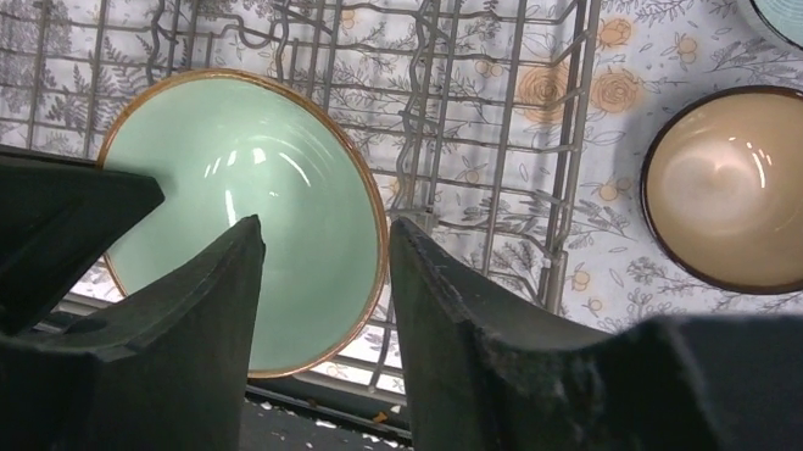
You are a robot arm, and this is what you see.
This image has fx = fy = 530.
Starting from the middle of the photo, should the arm slide left or right to touch the tan round bowl seen at x=740, y=173?
Right

If the photo were rotated a quarter turn clockwise, would the pale green bowl seen at x=240, y=146 end up nearer the top or bottom?
Top

Facing the lens head-on, would the tan round bowl seen at x=740, y=173 be off to your right or left?
Left

